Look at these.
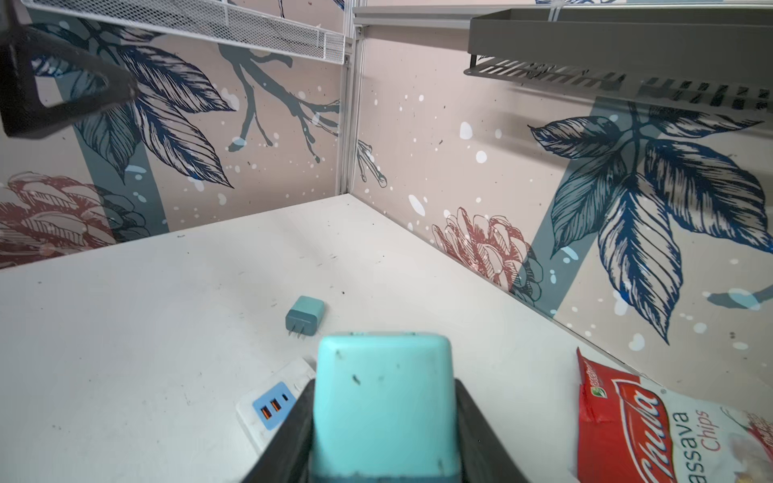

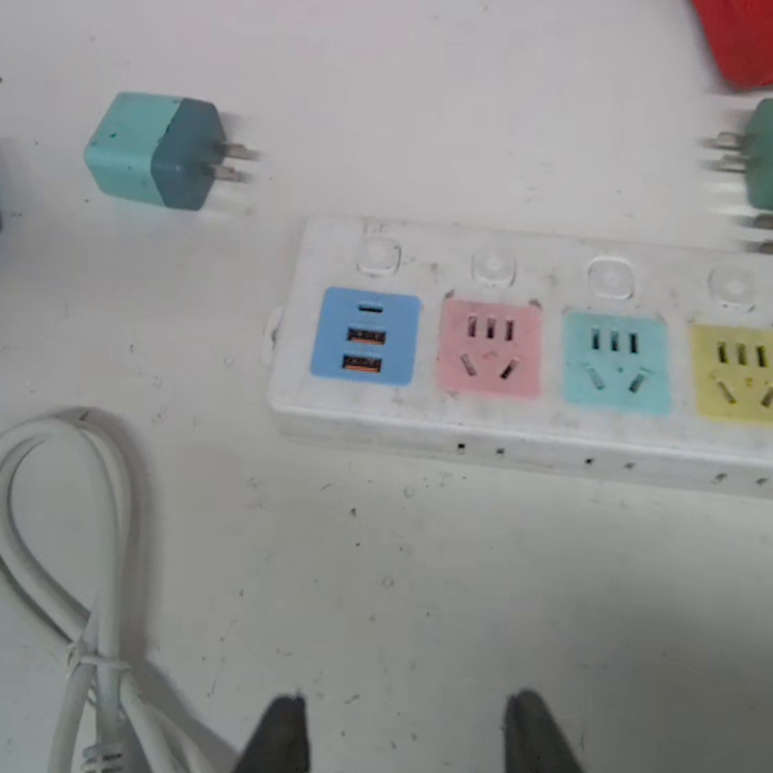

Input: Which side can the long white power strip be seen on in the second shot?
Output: Right.
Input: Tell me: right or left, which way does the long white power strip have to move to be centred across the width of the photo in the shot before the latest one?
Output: Right.
